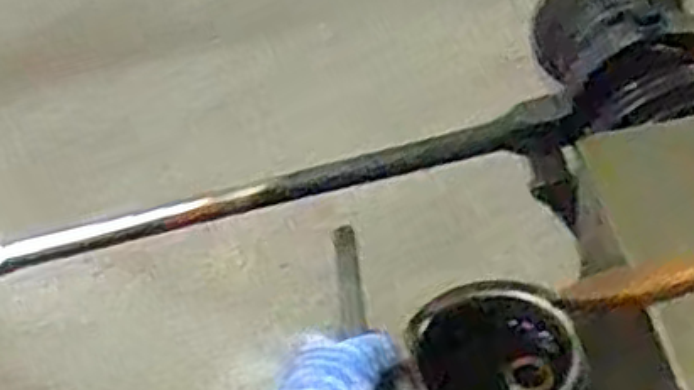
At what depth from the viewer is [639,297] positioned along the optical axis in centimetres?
38.4

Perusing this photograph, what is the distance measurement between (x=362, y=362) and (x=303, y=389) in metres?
0.042

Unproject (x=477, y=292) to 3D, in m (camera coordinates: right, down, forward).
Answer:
(0.097, 0.073, 0.735)

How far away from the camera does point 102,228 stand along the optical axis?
645mm

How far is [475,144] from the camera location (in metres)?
0.625

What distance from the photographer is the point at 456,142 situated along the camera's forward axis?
0.628m

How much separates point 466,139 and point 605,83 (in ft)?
0.306

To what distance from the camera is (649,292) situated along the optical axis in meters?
0.384

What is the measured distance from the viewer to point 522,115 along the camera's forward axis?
616mm

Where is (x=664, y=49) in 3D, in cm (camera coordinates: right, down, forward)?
(19.1, -8.8, 58.1)

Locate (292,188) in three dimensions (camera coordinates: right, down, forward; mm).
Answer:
(-34, -4, 640)

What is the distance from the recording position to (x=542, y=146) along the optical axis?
63.4 cm

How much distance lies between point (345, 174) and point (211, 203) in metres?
0.089

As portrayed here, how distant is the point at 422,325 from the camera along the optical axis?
28.57 inches

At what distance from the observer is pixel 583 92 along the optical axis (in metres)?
0.603
